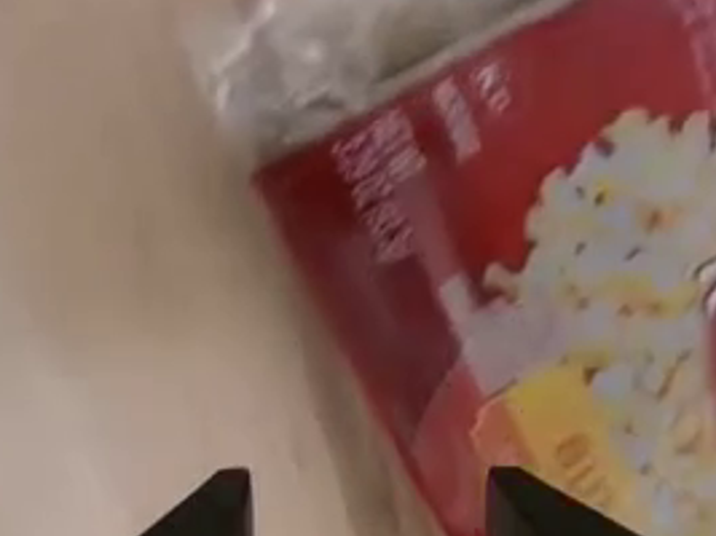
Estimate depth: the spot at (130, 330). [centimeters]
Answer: approximately 13.2 cm
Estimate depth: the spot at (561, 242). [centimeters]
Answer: approximately 13.1 cm
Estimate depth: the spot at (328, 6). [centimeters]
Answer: approximately 12.8 cm
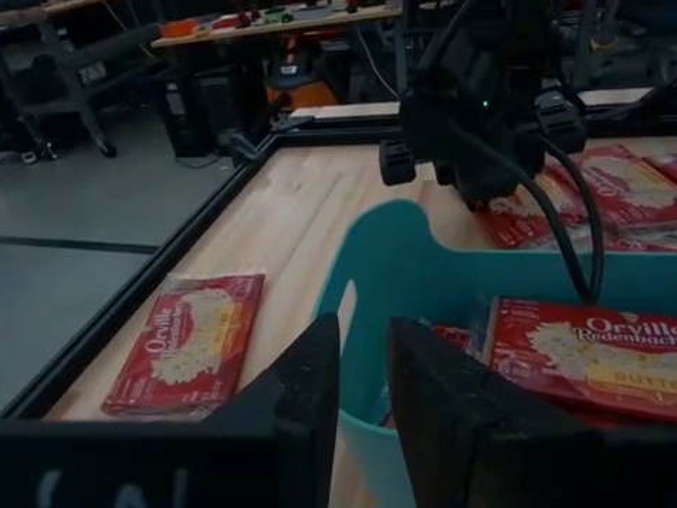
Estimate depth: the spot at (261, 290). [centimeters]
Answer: approximately 44.1 cm
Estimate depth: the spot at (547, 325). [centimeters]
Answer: approximately 29.7 cm
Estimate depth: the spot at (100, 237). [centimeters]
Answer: approximately 247.3 cm
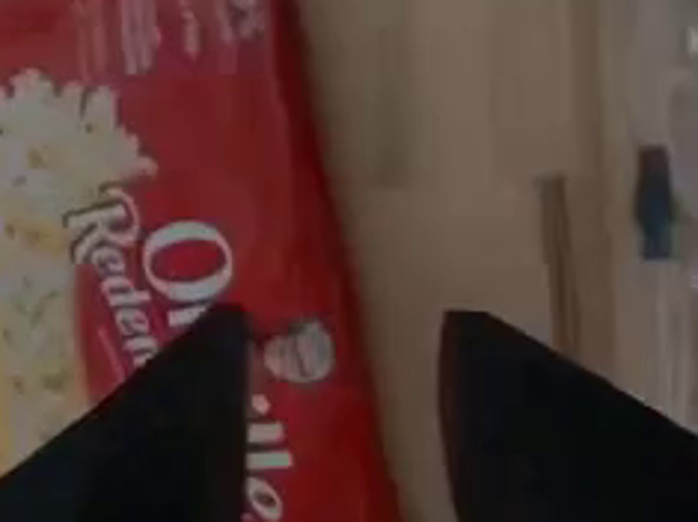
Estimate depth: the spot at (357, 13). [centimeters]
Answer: approximately 16.6 cm
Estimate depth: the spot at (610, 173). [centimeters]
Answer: approximately 15.6 cm
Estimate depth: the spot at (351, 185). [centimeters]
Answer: approximately 17.0 cm
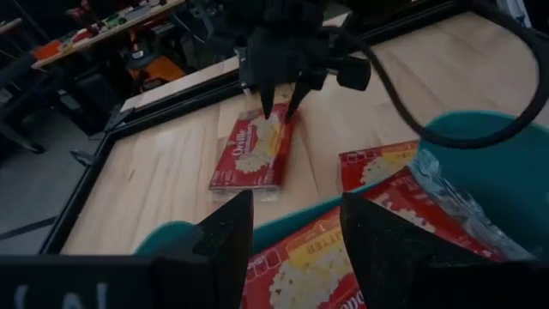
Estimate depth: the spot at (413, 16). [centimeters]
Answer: approximately 49.4 cm
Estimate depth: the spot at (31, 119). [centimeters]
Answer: approximately 339.3 cm
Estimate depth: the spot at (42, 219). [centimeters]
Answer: approximately 211.1 cm
